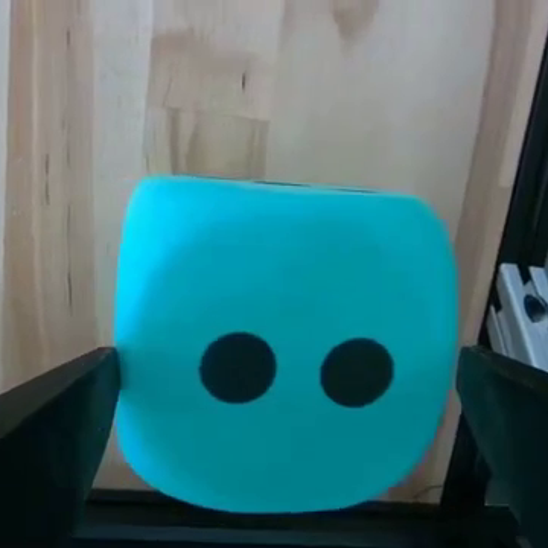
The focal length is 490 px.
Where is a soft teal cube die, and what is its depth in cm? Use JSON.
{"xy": [280, 274], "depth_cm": 10.1}
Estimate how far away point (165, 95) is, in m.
0.167
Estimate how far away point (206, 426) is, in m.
0.105
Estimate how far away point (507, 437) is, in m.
0.089
